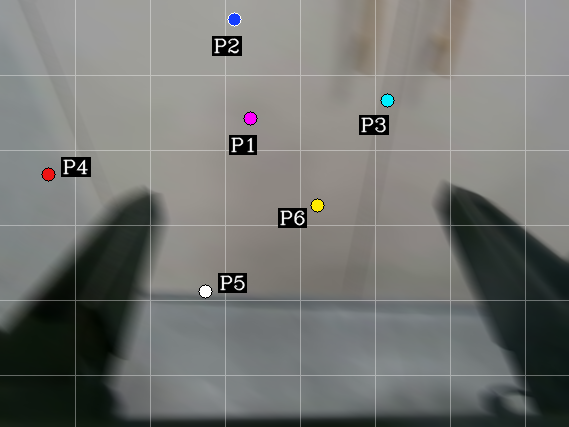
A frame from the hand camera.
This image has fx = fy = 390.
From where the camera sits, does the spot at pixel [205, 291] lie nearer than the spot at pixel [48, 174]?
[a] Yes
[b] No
[b]
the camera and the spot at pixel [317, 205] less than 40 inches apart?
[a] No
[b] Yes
[b]
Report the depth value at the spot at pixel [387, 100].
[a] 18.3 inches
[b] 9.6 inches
[a]
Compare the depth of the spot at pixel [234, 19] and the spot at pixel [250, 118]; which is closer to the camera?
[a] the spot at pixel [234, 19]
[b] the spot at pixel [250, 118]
[a]
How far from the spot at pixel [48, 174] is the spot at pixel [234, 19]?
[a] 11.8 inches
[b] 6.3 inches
[a]
